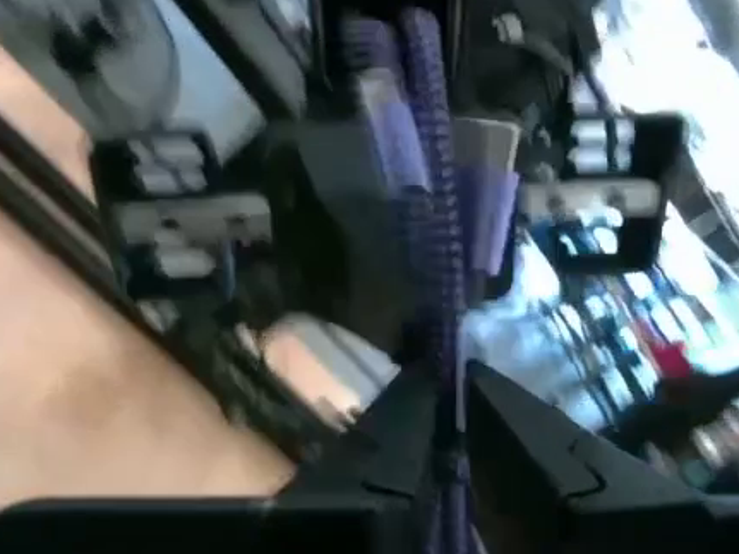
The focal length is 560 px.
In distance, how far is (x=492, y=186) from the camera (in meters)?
0.148

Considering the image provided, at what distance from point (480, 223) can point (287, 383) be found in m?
0.526

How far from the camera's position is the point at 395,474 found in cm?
6.3

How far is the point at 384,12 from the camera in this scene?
0.167 metres

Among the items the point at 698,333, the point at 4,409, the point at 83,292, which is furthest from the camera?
the point at 698,333

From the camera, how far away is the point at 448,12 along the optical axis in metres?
0.167

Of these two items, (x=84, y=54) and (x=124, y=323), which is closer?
(x=124, y=323)

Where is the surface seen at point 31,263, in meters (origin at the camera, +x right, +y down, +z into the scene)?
(-0.286, -0.012, 0.480)

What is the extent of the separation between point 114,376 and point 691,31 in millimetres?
3974

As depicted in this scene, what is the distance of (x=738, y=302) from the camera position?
141.81 inches

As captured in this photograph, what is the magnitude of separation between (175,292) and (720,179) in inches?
163.42

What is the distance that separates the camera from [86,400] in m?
0.447

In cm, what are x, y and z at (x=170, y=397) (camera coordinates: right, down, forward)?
(-18.2, 11.0, 51.5)

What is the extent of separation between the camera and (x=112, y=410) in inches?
18.06

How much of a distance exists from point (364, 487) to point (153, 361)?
1.667 feet

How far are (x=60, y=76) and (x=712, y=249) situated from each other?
3.818m

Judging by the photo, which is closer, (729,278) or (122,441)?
(122,441)

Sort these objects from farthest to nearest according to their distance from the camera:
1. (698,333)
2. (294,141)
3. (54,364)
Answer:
(698,333), (54,364), (294,141)

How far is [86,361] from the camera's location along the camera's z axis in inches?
18.37

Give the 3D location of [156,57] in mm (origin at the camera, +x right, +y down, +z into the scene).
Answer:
(-643, -665, 1703)

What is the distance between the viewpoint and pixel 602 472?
6.2 cm

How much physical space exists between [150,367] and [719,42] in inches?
155.81

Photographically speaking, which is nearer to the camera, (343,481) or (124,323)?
(343,481)
